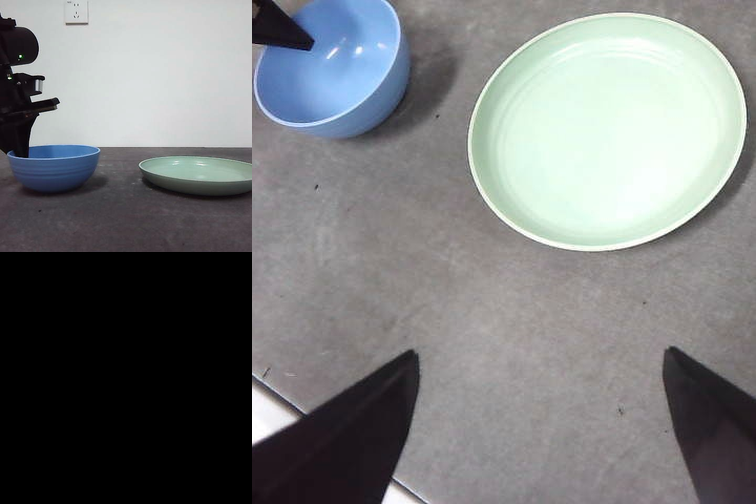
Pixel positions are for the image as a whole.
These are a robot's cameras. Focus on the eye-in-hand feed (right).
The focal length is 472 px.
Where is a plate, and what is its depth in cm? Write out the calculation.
Position in the image: (606, 126)
Edge pixels: (467, 132), (746, 132)
Span in pixels = 746 − 467 = 279 px
True span ≈ 20.0 cm
Depth = focal length × true span ÷ span in pixels = 472 × 20.0 ÷ 279 = 33.8 cm
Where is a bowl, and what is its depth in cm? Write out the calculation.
Position in the image: (333, 74)
Edge pixels: (255, 69), (409, 69)
Span in pixels = 409 − 255 = 154 px
True span ≈ 13.5 cm
Depth = focal length × true span ÷ span in pixels = 472 × 13.5 ÷ 154 = 41.4 cm
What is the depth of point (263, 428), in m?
0.344
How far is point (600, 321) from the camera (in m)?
0.318
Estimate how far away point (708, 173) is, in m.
0.327
